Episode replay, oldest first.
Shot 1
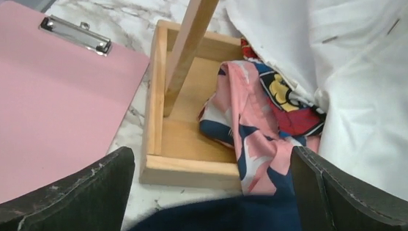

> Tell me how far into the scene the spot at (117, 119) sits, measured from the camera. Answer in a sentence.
It's roughly 42.6 centimetres from the lens.
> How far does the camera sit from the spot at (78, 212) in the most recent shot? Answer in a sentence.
The depth is 9.5 centimetres.
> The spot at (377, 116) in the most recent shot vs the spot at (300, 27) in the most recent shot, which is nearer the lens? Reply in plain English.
The spot at (377, 116) in the most recent shot, I think.
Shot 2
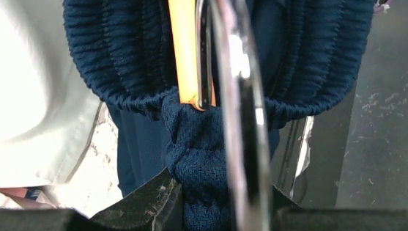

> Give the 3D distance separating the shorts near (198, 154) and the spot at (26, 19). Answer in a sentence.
My estimate is 23.6 centimetres.
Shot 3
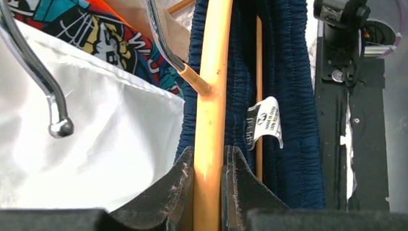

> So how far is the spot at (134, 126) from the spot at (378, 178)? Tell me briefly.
Approximately 38.8 centimetres.
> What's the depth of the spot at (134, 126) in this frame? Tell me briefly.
45.9 centimetres, roughly.
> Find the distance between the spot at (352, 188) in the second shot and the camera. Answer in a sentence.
The spot at (352, 188) in the second shot sits about 42.1 centimetres away.
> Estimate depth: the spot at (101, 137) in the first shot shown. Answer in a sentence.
The spot at (101, 137) in the first shot shown sits about 40.6 centimetres away.
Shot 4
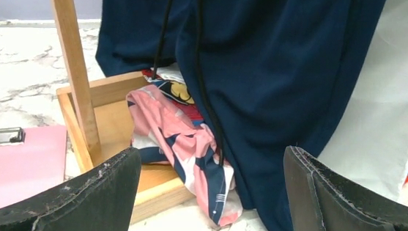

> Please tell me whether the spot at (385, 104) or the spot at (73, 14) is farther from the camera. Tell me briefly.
The spot at (385, 104), by depth.
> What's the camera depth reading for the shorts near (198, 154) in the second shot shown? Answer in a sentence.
It's roughly 10.2 centimetres from the lens.
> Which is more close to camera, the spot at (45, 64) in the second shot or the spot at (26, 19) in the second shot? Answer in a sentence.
The spot at (26, 19) in the second shot is closest.
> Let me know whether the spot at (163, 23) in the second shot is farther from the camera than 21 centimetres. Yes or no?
No.
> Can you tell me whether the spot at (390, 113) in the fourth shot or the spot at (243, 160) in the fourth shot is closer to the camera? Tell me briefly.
the spot at (390, 113) in the fourth shot
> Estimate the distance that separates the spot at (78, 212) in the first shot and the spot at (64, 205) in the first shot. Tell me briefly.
Roughly 0.9 centimetres.
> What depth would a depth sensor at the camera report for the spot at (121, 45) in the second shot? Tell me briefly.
Around 12.0 centimetres.
